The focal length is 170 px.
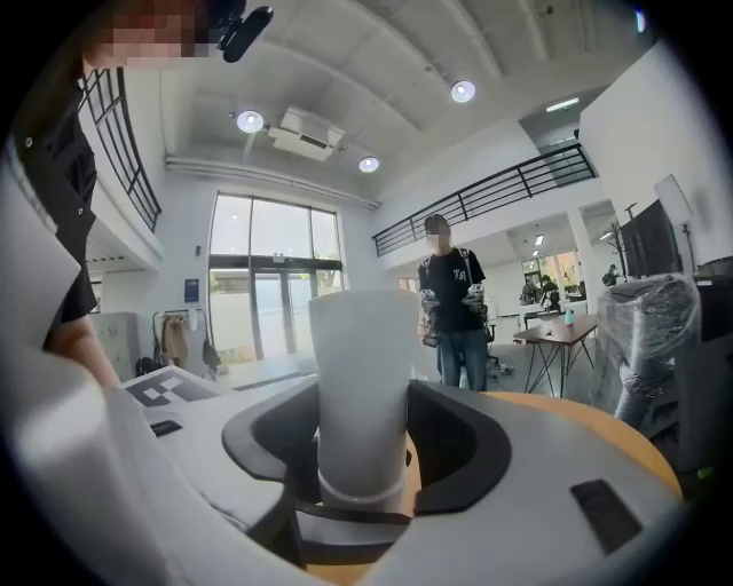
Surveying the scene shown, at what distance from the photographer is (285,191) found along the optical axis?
5290 mm

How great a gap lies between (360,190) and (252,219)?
467.9cm

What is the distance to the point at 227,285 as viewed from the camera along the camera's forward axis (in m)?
4.268

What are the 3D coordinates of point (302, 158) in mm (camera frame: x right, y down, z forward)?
(-2373, -4967, 5301)

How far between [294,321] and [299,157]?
5.999 meters

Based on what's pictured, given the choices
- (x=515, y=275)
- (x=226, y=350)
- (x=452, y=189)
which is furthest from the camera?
(x=515, y=275)

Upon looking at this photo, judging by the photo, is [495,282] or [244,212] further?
[495,282]

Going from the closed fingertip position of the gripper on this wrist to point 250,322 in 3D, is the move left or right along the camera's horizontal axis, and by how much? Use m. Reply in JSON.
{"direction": "left", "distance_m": 3.499}

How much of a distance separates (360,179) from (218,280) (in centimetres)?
691.5

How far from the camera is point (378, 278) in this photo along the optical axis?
25.242ft

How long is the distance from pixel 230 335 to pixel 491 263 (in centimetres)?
1182.6

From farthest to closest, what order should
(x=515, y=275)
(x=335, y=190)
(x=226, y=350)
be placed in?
(x=515, y=275) → (x=335, y=190) → (x=226, y=350)

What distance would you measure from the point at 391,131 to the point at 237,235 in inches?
246.96

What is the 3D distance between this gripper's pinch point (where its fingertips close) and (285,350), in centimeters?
603.9

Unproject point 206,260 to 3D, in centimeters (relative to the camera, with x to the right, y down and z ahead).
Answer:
(-440.1, -85.2, 371.5)

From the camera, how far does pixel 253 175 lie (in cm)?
427.6

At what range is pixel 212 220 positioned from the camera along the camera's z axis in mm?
3913

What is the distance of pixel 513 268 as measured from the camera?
24.664 feet

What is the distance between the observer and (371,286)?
289.89 inches

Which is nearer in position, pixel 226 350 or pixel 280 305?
pixel 226 350

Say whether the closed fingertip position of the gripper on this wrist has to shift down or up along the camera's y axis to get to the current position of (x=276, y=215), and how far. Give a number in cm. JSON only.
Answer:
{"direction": "up", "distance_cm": 274.1}

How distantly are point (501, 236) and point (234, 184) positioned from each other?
851.8 centimetres

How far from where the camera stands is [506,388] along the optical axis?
6.758 ft

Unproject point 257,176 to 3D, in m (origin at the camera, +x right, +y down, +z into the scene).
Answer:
(-3.480, -3.649, 4.357)

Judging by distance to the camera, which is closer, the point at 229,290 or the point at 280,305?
the point at 229,290

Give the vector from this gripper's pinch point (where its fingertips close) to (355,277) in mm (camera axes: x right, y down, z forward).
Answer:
(-434, -608, 6828)

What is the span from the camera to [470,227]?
4.636 metres
